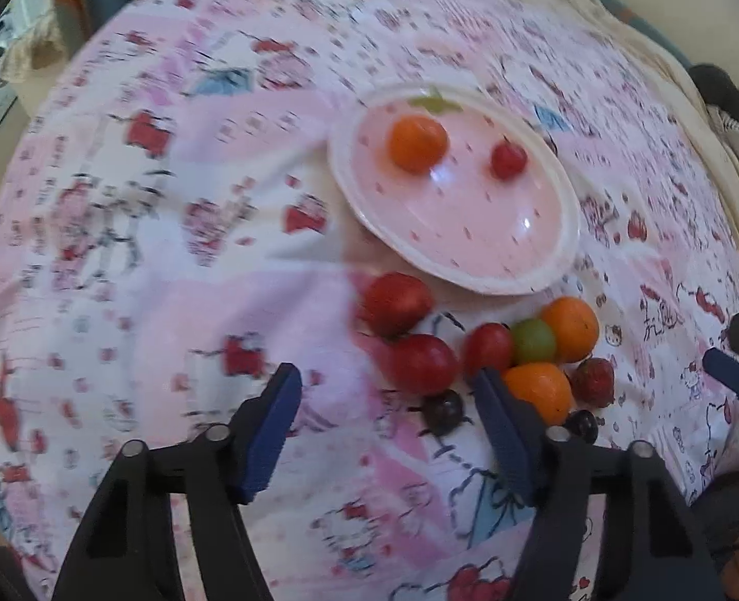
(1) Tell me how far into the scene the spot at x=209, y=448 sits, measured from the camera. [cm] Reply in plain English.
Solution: Its depth is about 6.7 centimeters.
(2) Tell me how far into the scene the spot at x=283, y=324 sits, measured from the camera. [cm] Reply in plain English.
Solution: Its depth is about 15.6 centimeters.
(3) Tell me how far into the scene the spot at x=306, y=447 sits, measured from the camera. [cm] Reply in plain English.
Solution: Its depth is about 13.8 centimeters.
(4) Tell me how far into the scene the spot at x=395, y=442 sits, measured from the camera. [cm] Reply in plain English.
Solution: Its depth is about 15.1 centimeters.
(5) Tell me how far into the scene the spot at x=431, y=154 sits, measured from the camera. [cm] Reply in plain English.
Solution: Its depth is about 19.5 centimeters.
